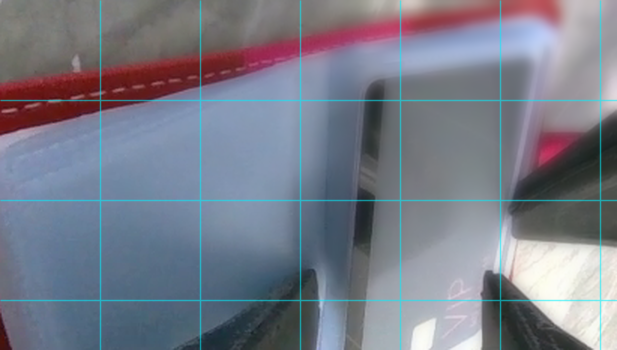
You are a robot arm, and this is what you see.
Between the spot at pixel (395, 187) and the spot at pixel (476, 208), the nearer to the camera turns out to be the spot at pixel (395, 187).
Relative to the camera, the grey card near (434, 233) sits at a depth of 16 centimetres.
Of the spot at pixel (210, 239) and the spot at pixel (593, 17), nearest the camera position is the spot at pixel (210, 239).
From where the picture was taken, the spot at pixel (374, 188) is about 14 centimetres away.
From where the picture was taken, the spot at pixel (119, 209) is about 10 centimetres away.
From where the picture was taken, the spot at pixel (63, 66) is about 11 centimetres away.
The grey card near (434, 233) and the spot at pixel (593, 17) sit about 9 centimetres from each other.
